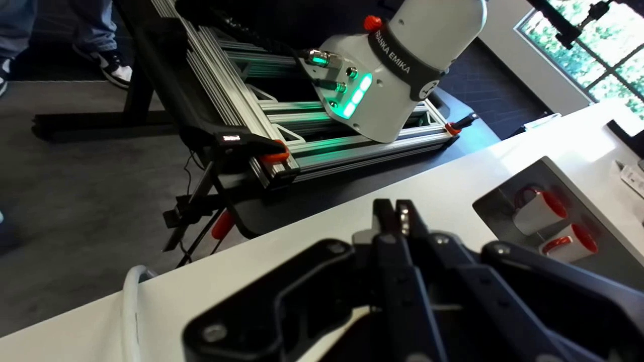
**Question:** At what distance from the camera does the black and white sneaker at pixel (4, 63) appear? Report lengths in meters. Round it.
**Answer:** 1.20m.

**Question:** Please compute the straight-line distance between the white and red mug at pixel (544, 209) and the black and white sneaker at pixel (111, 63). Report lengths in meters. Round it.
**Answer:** 1.56m.

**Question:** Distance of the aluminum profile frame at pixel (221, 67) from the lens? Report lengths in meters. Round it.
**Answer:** 0.50m.

